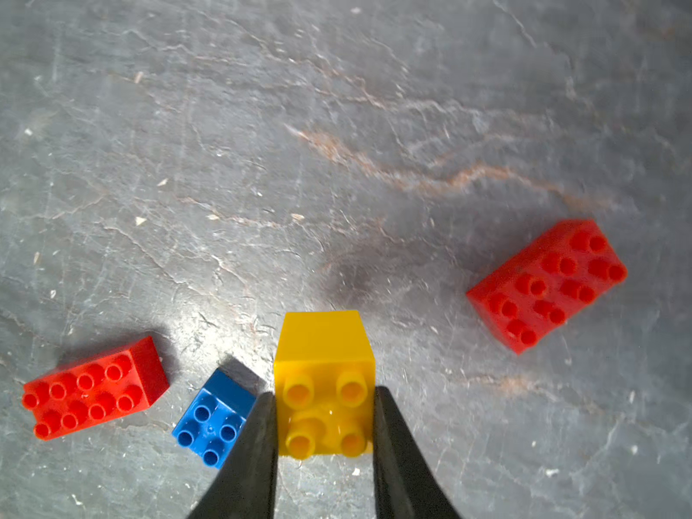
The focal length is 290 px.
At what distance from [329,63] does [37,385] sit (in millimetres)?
221

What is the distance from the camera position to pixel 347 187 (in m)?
0.158

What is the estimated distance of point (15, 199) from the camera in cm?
14.9

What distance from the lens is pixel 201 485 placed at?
0.174 metres

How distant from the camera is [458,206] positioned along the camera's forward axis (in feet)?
0.534

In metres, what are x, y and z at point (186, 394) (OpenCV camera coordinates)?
(-0.095, 0.074, 0.167)

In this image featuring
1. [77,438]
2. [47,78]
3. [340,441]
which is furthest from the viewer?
[77,438]

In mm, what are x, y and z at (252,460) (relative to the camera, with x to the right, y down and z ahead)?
(-22, 43, 67)

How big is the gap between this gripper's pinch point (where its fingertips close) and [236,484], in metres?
0.039

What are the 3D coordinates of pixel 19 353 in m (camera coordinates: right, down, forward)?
(-0.195, 0.052, 0.159)

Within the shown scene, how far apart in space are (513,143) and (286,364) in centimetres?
15.6

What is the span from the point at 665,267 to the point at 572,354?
66 millimetres

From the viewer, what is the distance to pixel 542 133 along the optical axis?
0.527 feet

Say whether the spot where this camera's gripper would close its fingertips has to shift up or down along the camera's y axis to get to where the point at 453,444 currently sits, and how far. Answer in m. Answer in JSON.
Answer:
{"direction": "down", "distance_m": 0.053}

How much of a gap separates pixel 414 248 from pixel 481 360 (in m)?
0.072

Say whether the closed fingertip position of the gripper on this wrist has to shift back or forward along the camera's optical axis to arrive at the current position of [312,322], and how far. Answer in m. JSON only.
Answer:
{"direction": "forward", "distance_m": 0.019}

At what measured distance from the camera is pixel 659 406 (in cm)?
18.2

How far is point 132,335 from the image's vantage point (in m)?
0.161

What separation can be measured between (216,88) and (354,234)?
10.4 centimetres

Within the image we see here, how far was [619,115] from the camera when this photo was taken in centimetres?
16.2

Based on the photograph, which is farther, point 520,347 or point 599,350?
point 599,350

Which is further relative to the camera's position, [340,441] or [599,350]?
[599,350]

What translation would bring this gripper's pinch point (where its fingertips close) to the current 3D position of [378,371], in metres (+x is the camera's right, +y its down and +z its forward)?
(0.025, 0.012, 0.077)

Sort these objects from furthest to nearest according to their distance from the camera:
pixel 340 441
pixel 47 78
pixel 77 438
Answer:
pixel 77 438
pixel 47 78
pixel 340 441

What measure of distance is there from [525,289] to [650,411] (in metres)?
0.114

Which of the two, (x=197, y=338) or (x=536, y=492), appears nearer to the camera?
(x=197, y=338)

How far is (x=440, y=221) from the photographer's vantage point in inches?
6.42
